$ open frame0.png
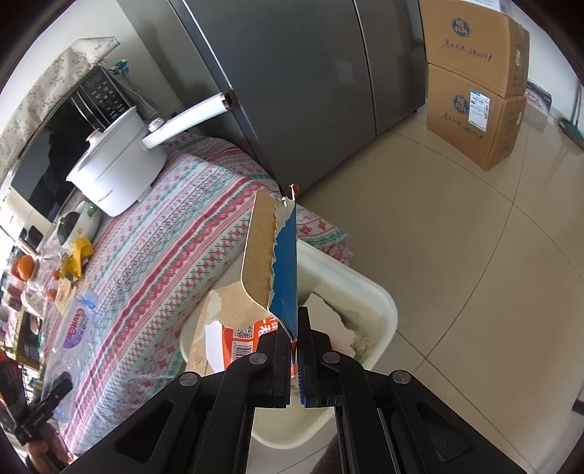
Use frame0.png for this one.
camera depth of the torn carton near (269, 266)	10 cm
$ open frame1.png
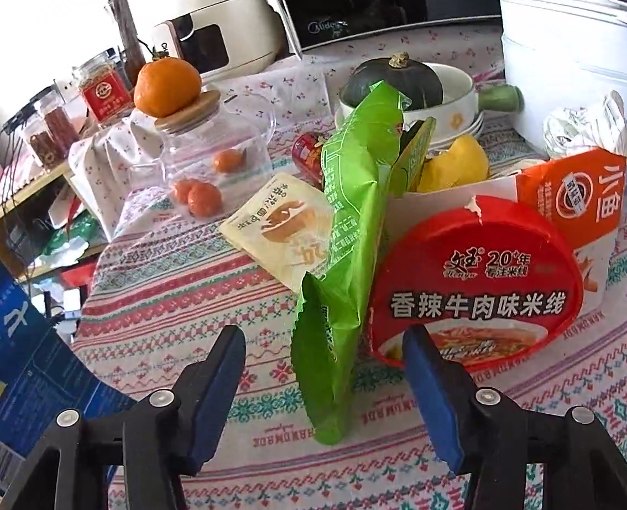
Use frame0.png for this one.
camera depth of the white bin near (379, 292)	23 cm
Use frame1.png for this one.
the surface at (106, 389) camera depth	19 cm
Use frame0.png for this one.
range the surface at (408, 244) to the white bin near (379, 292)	35 cm
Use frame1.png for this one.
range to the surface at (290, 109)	48 cm
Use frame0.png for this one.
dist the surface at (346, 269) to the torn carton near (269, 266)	17 cm
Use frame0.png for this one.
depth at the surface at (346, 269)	26 cm
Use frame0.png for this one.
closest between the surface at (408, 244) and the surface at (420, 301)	the surface at (420, 301)
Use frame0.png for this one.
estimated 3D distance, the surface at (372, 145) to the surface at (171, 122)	66 cm
